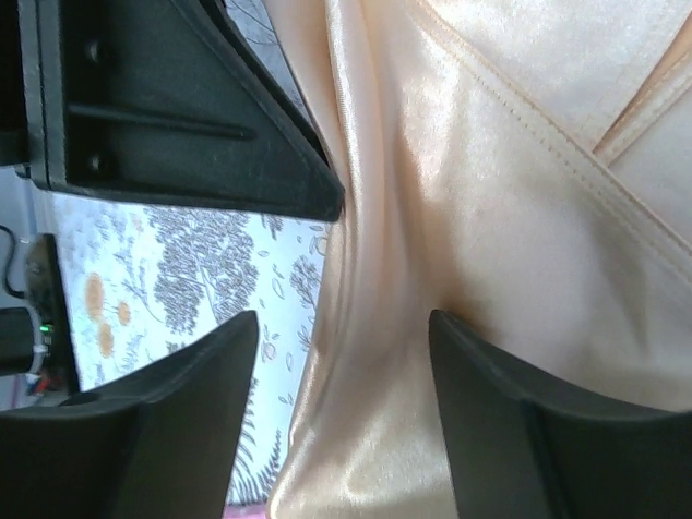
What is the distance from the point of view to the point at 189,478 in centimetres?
8.6

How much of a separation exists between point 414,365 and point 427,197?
0.204ft

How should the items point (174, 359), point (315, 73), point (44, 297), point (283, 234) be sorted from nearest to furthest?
point (174, 359)
point (315, 73)
point (283, 234)
point (44, 297)

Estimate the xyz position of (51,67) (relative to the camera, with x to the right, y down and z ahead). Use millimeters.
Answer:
(-74, -48, 107)

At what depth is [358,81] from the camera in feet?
0.474

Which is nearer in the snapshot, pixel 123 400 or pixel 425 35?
pixel 123 400

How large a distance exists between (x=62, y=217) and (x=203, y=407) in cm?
39.1

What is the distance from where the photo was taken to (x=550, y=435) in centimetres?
6.1

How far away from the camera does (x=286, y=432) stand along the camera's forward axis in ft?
0.679

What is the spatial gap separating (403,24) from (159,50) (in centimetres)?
8.6

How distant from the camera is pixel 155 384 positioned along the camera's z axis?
0.083 metres

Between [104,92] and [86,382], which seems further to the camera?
[86,382]

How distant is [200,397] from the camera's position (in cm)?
9.2

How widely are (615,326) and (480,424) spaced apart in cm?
6.0

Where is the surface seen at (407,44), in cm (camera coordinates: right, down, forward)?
(2.2, -7.7, 15.4)

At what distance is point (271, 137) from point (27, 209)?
18.52 inches

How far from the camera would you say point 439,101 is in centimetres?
14.9

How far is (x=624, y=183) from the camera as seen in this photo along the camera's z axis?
12.2 cm

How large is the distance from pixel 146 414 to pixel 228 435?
5.1 centimetres

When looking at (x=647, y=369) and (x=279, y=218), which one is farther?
(x=279, y=218)

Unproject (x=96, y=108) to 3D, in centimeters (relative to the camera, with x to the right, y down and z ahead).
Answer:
(-6.7, -4.1, 11.5)

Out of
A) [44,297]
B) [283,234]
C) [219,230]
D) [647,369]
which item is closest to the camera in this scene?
[647,369]

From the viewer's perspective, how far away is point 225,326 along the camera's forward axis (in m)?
0.125
